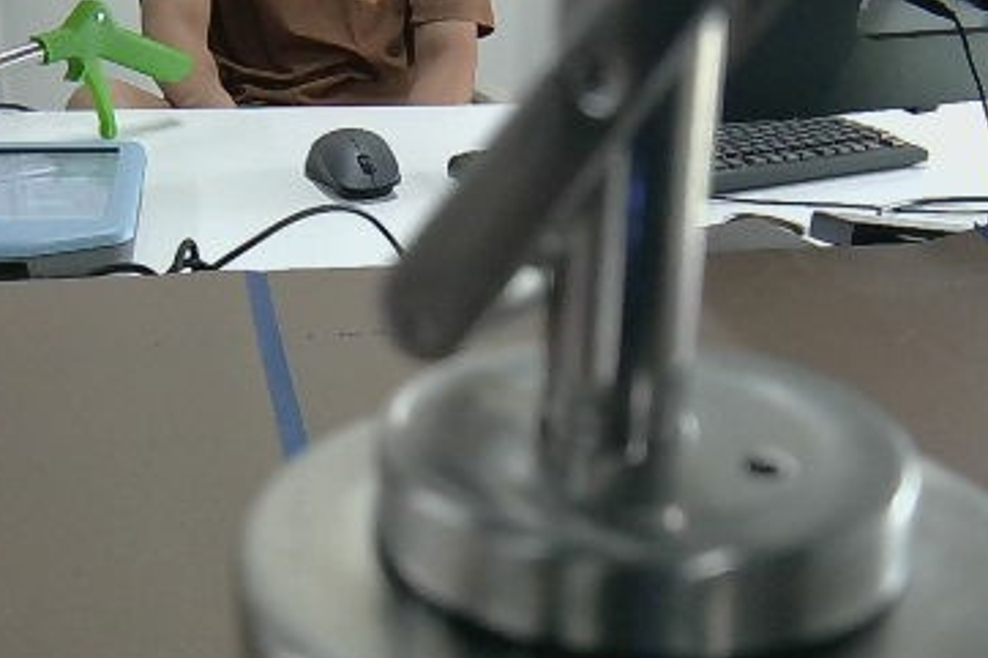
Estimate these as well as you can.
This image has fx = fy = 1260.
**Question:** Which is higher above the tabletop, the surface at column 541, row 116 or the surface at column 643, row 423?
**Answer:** surface at column 541, row 116

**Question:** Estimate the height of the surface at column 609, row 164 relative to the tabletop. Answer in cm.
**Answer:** 18.6

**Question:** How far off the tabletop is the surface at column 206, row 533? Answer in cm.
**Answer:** 0.0

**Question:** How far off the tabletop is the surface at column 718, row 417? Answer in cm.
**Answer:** 15.0

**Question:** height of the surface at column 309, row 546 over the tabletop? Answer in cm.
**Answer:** 13.2

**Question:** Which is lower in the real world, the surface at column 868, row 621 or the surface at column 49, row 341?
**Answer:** surface at column 49, row 341

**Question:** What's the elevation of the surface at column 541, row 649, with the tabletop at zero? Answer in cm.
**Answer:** 13.5

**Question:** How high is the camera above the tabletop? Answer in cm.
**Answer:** 23.2

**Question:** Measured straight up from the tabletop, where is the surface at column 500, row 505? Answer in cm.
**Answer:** 14.9

